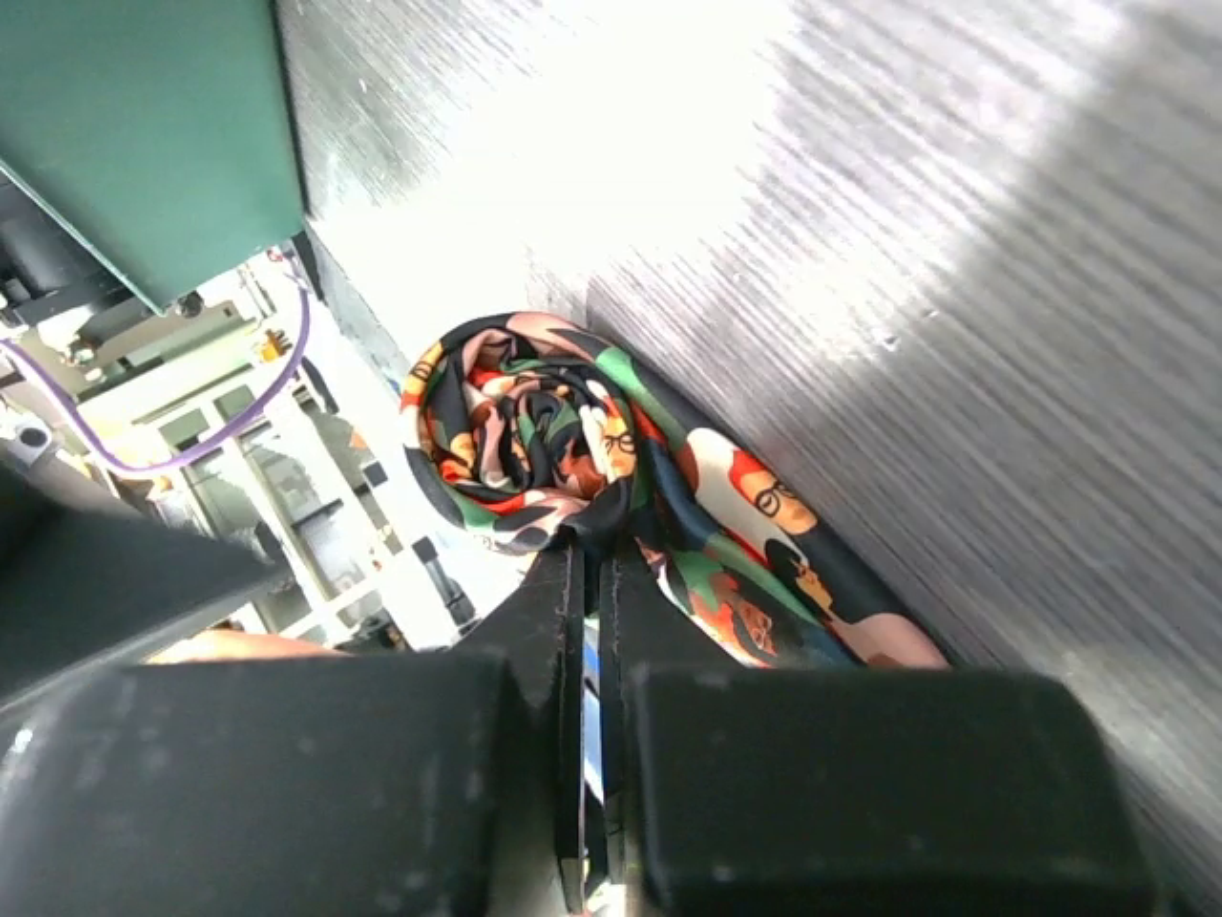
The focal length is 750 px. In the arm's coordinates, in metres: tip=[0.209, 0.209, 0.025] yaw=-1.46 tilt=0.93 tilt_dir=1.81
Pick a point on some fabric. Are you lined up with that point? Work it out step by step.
Fabric: pixel (545, 438)
Going straight down, the gripper lands at: (675, 498)
Offset right in the picture ~ -0.016 m
Offset up in the picture ~ 0.019 m
Picture right, in the arm's axes = (cos(yaw), sin(yaw)) = (cos(-1.46), sin(-1.46)) = (0.111, -0.994)
Picture up, in the arm's axes = (-sin(yaw), cos(yaw)) = (0.994, 0.111)
Move = offset right * picture right + offset up * picture up = -0.016 * (0.111, -0.994) + 0.019 * (0.994, 0.111) = (0.017, 0.018) m
Goal = tip + move = (0.209, 0.209) + (0.017, 0.018) = (0.226, 0.227) m
Length of the move = sqrt(0.017**2 + 0.018**2) = 0.025 m
Lined up (within 0.02 m)? 0.025 >= 0.02, so no
